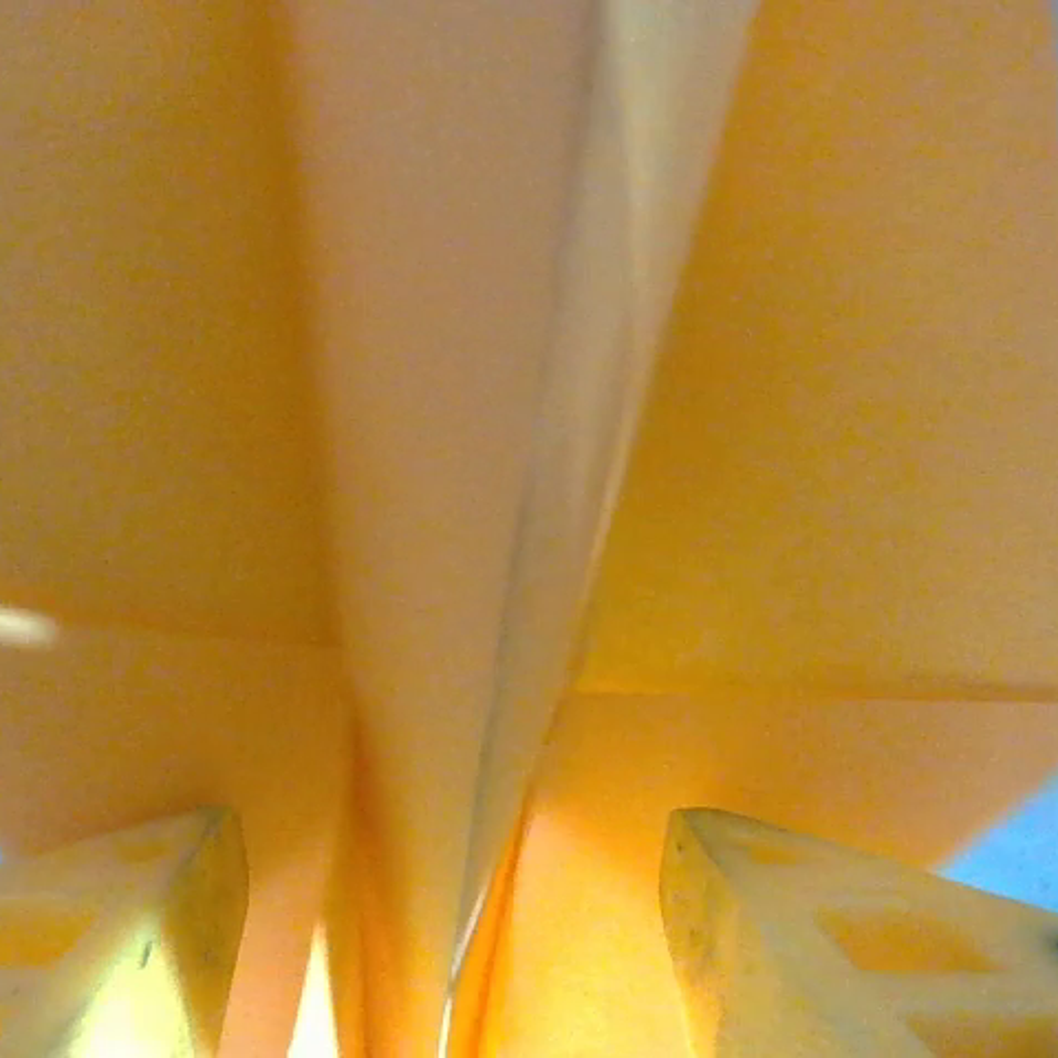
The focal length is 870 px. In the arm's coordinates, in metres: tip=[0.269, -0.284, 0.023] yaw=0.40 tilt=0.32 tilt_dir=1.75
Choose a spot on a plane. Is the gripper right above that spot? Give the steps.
Plane: at (840, 441)
Where the gripper would land: (448, 759)
Error right in the picture ≈ 0.046 m
Error up in the picture ≈ 0.038 m
Picture right, in the arm's axes = (cos(yaw), sin(yaw)) = (cos(0.40), sin(0.40)) = (0.921, 0.389)
Picture up, in the arm's axes = (-sin(yaw), cos(yaw)) = (-0.389, 0.921)
Move = error right × picture right + error up × picture up = 0.046 × (0.921, 0.389) + 0.038 × (-0.389, 0.921) = (0.028, 0.053) m
Target = tip + move = (0.269, -0.284) + (0.028, 0.053) = (0.297, -0.231) m
Distance to move = √(0.028² + 0.053²) = 0.060 m
Lined up (within 0.02 m)? 0.060 ≥ 0.02, so no
